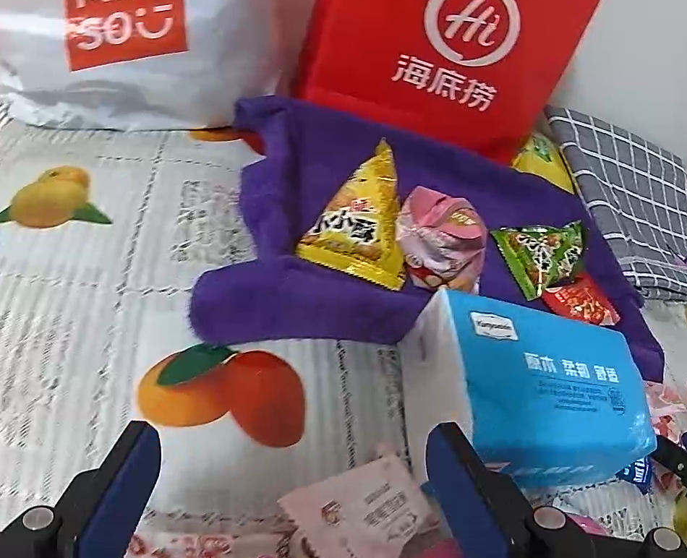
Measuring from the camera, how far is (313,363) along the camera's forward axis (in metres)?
0.234

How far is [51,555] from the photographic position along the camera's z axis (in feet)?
0.176

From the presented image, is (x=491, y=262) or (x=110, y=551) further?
(x=491, y=262)

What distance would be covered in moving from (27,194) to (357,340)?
239 mm

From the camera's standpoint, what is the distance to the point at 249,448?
190mm

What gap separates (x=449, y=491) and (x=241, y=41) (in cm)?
31.7

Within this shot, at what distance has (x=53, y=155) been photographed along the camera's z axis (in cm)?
27.3

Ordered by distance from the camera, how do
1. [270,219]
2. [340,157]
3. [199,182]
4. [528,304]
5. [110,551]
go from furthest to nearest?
[340,157], [528,304], [199,182], [270,219], [110,551]

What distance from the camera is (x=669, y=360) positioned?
37.9cm

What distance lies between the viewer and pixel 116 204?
0.857 feet

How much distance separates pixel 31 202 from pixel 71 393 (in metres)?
0.146

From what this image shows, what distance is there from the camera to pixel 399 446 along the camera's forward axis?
8.61 inches

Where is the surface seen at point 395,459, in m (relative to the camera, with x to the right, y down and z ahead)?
(0.025, 0.081, 0.189)

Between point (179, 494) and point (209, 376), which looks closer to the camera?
point (179, 494)

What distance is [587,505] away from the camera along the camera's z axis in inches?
9.02

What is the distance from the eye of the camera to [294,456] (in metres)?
0.196

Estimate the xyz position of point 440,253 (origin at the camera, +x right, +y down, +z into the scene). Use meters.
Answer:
(0.057, -0.015, 0.256)

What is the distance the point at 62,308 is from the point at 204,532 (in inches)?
5.39

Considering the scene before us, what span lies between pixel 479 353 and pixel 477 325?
0.65 inches

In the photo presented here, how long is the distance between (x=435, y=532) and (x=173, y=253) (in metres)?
0.212

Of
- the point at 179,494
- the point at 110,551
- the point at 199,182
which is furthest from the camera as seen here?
the point at 199,182

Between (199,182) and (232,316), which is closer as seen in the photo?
(232,316)

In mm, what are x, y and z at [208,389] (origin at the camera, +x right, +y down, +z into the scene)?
(-64, 53, 201)
